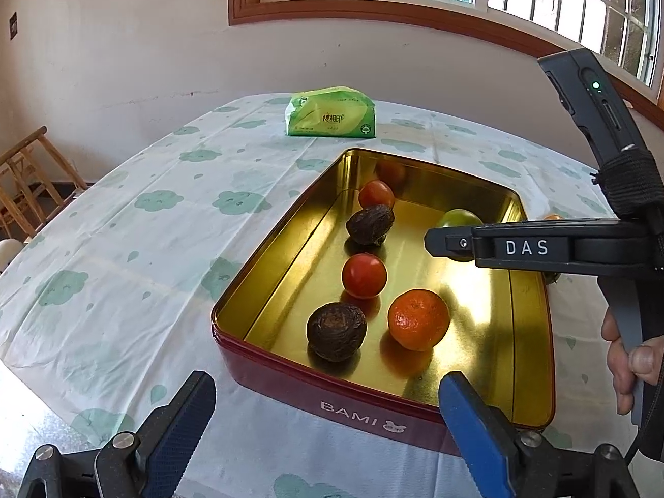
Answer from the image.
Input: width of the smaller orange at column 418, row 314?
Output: ~3.8 cm.
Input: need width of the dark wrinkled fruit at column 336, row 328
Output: ~3.4 cm.
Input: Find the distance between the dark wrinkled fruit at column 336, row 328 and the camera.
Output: ~17.5 cm.
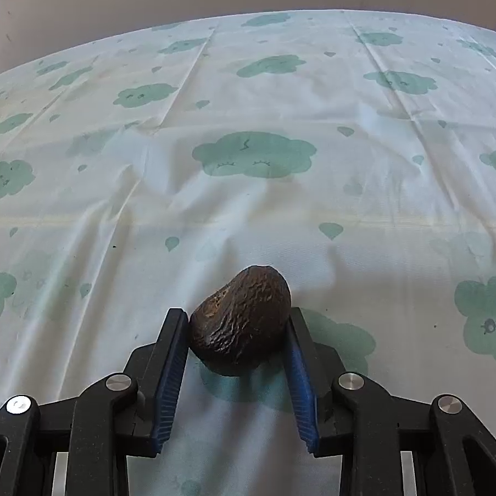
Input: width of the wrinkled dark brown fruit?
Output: ~3.7 cm.
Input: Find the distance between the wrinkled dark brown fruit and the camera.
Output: ~9.9 cm.
